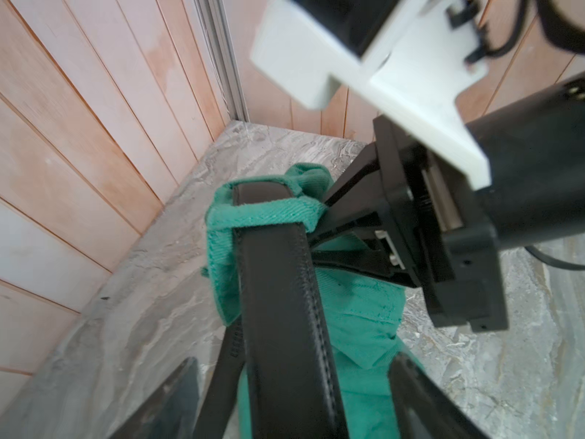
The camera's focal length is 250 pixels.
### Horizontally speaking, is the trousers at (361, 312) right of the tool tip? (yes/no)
Yes

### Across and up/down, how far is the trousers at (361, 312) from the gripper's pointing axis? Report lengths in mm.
45 to the right, then 37 down

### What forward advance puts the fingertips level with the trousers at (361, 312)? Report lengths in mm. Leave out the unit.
62

